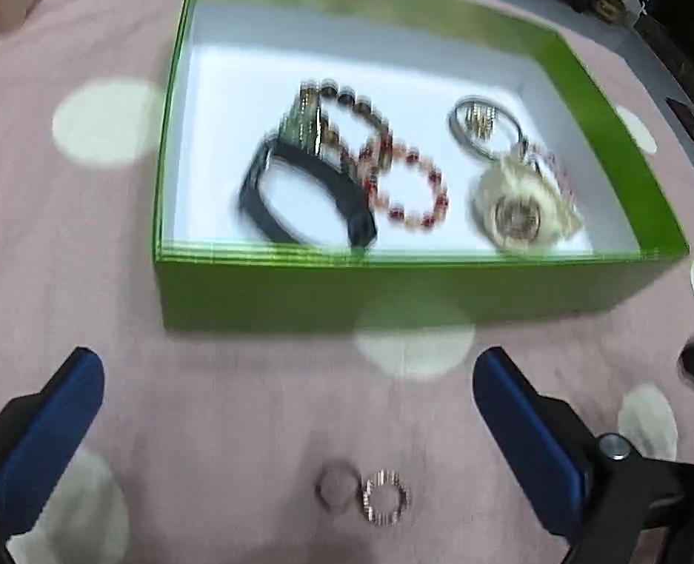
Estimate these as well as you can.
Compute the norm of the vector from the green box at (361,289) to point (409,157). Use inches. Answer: 5.4 in.
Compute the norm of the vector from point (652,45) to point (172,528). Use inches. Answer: 125.7 in.
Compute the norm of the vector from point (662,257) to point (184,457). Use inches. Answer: 9.7 in.
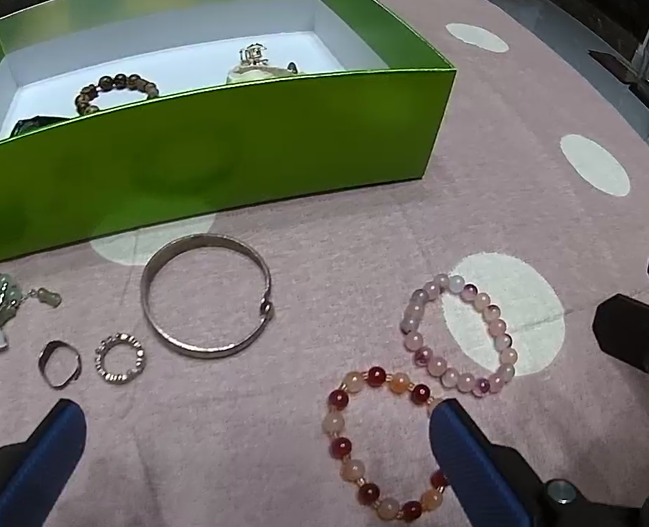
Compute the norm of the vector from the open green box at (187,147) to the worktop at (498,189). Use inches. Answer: 7.4 in.
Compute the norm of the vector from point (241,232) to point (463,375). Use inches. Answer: 5.0 in.
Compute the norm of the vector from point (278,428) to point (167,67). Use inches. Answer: 11.2 in.
